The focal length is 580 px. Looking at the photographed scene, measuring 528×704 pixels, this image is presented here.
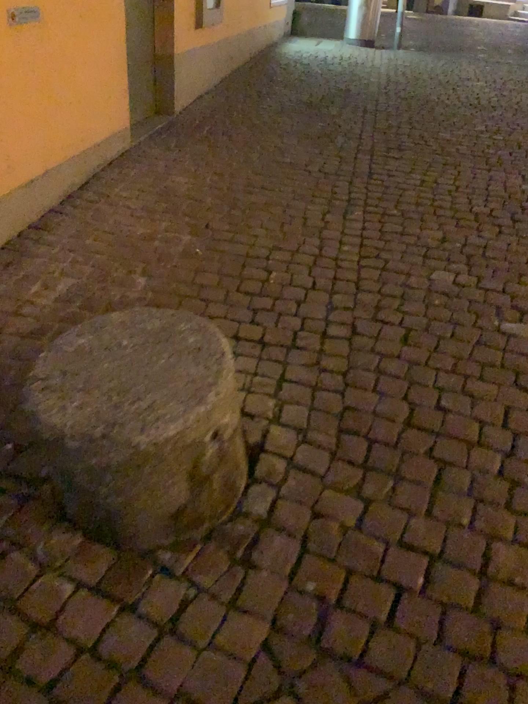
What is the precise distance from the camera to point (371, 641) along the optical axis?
1.24 m

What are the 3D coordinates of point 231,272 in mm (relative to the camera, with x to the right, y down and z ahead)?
(-139, -314, 2543)

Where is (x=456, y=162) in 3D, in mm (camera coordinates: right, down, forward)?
(1364, -1284, 4113)

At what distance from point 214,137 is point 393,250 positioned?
2.01 m

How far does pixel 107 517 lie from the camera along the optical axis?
1326 mm

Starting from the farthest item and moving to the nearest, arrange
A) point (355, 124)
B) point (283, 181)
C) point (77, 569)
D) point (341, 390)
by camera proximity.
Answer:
point (355, 124)
point (283, 181)
point (341, 390)
point (77, 569)

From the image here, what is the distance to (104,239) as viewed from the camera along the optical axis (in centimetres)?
268

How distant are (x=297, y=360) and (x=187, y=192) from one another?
1.58m

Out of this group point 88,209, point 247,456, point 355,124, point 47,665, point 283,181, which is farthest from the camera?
point 355,124

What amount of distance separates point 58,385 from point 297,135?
373 centimetres

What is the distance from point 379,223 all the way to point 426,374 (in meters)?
1.35

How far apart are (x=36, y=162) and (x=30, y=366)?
129 centimetres

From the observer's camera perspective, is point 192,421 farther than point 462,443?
No

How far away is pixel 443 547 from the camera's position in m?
1.44

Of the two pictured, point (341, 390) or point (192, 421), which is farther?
point (341, 390)

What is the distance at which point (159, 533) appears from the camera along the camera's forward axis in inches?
54.4

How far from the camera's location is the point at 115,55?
11.2 ft

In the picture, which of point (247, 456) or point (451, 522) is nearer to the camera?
point (451, 522)

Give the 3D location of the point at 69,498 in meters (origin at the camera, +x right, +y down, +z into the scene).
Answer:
(-0.46, 0.36, 1.38)

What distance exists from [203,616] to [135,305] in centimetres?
126

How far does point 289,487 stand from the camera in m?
1.59

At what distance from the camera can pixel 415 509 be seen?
1549 mm

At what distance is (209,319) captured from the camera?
221 centimetres
